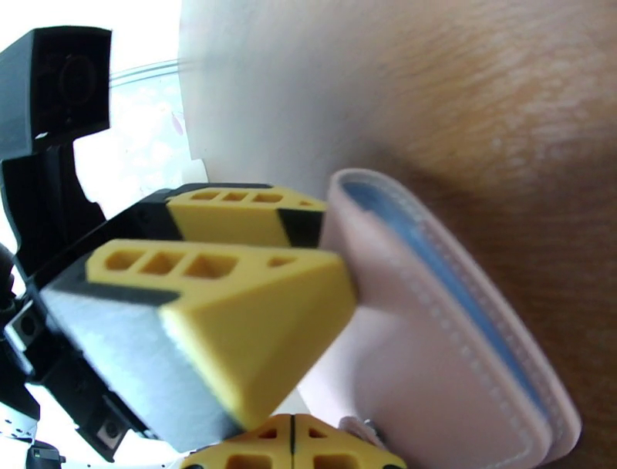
(1) Give me the direct distance from the spot at (277, 222) to the spot at (225, 376). In inches, please.
Solution: 1.9 inches
(2) closer one? the spot at (161, 136) / the spot at (201, 136)
Solution: the spot at (201, 136)
(3) The spot at (313, 213) is how far from the camera in inches?
Solution: 3.5 inches
(4) What depth does the camera see the spot at (277, 222) at in inches?
Solution: 3.6 inches
(5) Which is farther from the spot the photo was taken from, the spot at (415, 254) or the spot at (315, 136)?
Solution: the spot at (315, 136)
